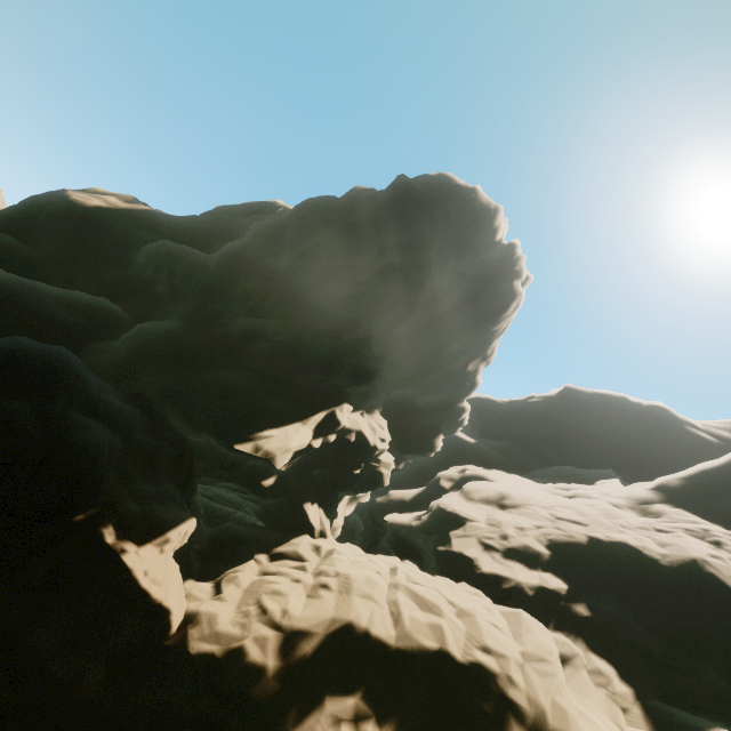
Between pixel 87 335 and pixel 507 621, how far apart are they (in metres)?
20.6

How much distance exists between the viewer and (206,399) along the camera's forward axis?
44.5 feet

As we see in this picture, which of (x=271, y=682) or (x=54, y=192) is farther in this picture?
(x=54, y=192)

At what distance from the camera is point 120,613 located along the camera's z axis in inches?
393

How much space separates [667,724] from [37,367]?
20.7 metres

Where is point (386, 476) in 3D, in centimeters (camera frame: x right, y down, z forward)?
(114, 599, 1967)

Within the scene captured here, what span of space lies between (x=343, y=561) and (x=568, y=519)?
1297 cm

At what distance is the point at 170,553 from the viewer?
1109 cm

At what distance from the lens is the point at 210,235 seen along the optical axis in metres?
31.5

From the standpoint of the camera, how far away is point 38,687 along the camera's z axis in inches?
355

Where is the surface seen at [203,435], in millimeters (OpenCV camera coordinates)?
(-6270, 2725, 14180)

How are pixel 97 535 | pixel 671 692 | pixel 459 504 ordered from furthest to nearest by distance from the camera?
pixel 459 504, pixel 671 692, pixel 97 535

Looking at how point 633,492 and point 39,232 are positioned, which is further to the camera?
point 39,232

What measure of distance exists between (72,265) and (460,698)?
32.4 m

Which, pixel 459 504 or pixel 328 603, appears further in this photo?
pixel 459 504

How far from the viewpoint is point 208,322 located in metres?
18.2

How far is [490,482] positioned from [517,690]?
15.9 metres

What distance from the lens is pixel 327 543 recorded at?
15.2m

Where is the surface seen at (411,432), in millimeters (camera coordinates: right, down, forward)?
(4018, 5804, 31750)

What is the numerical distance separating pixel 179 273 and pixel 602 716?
2725 centimetres

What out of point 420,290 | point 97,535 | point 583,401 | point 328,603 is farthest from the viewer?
point 583,401

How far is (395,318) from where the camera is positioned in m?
22.1

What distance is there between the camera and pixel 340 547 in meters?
14.9
